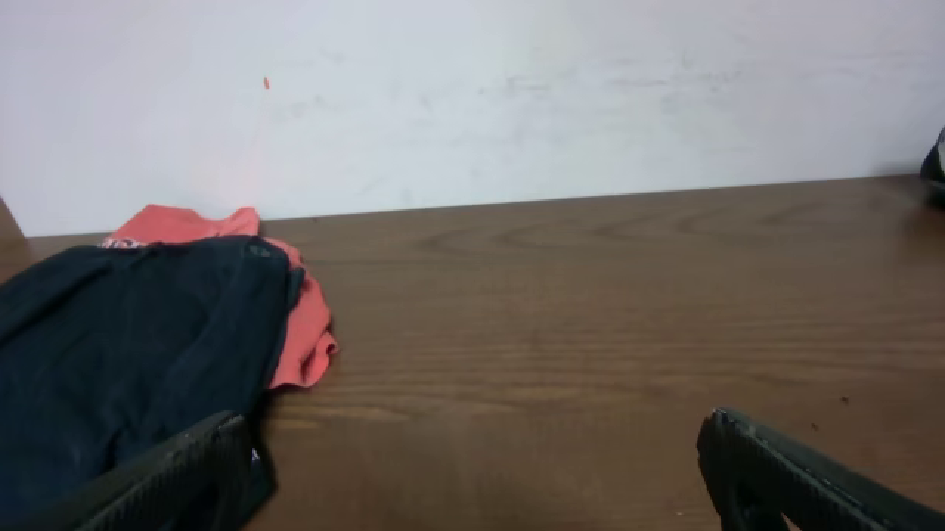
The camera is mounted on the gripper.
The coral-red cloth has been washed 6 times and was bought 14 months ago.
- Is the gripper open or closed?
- Open
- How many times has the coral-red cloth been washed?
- 6 times
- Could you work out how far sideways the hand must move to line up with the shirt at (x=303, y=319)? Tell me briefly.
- 14.0 cm left, more or less.
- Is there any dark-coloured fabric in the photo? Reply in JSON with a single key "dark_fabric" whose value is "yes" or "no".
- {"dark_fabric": "yes"}
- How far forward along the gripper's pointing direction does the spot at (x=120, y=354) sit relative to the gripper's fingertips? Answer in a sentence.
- I'd say 16.8 cm.
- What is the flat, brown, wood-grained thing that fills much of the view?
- A wooden tabletop
